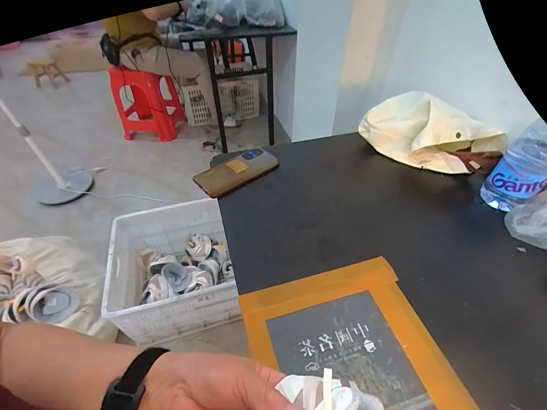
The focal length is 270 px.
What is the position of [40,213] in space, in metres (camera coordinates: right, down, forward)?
(-1.339, 0.048, 1.553)

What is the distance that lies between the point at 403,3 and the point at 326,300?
880 millimetres

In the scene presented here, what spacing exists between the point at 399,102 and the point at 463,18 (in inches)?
16.58

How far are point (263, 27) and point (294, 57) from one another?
0.234m

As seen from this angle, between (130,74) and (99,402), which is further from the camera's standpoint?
(130,74)

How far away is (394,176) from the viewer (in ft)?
1.861

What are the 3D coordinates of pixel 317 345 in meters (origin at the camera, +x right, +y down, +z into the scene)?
(0.051, 0.164, 0.317)

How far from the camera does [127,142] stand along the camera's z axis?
1994mm

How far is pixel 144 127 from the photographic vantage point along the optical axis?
193.9 cm

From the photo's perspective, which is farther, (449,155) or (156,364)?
(449,155)

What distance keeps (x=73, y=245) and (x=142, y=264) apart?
0.855 feet

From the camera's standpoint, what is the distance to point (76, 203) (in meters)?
1.550

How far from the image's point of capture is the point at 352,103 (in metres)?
0.998

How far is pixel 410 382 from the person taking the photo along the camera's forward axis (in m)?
0.290

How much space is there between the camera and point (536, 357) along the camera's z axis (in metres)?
0.316

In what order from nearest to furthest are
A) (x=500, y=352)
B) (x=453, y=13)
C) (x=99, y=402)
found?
(x=99, y=402) → (x=500, y=352) → (x=453, y=13)

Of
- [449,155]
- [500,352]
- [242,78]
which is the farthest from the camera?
[242,78]

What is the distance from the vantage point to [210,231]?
1.233 meters

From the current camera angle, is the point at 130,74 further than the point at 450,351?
Yes

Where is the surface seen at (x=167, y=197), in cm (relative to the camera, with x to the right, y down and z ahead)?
(-66.3, -4.4, 169.5)

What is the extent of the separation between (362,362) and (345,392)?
0.276 feet

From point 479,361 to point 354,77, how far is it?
90.8 cm

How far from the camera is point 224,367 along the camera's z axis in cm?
24.2
